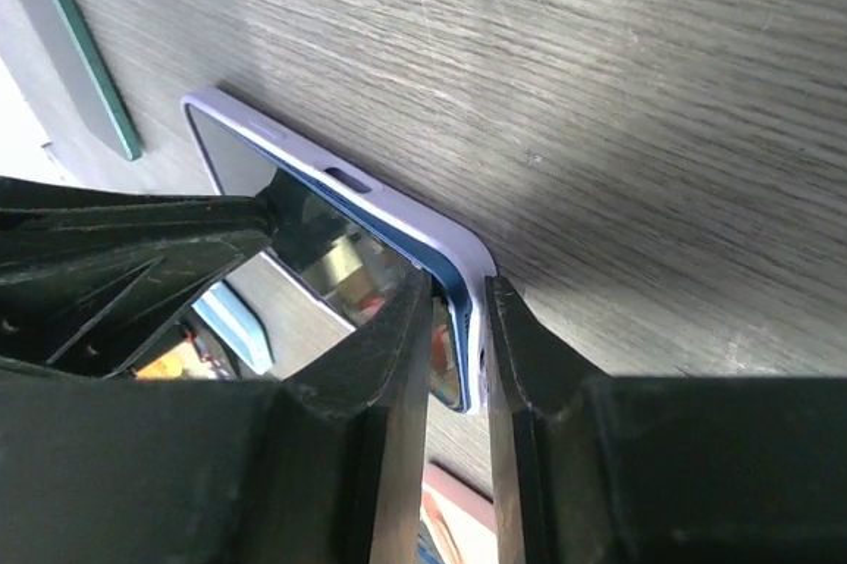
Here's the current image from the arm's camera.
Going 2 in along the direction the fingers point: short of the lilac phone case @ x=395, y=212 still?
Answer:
no
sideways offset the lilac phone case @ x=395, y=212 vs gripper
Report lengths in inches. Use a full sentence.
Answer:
The lateral move that lines the hand up with the lilac phone case @ x=395, y=212 is 0.7 in left.
